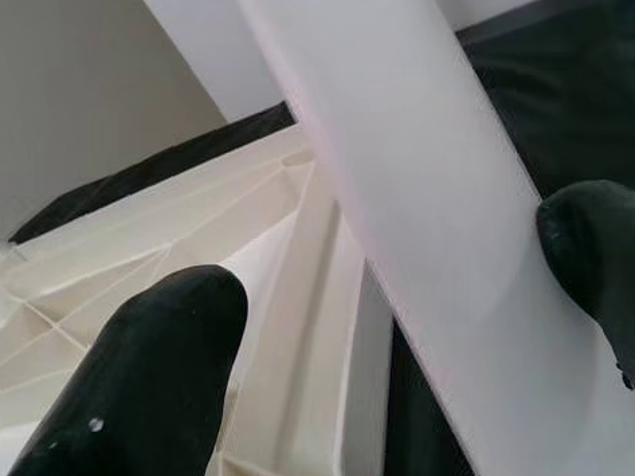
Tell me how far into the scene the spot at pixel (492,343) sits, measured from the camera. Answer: 4 inches
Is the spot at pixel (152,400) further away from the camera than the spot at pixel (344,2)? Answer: No
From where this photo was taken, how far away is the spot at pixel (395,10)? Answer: 4 inches
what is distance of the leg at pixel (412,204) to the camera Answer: 4 inches
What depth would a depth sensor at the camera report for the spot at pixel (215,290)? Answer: 4 inches
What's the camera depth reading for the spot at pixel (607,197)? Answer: 3 inches
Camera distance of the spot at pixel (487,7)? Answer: 19 inches
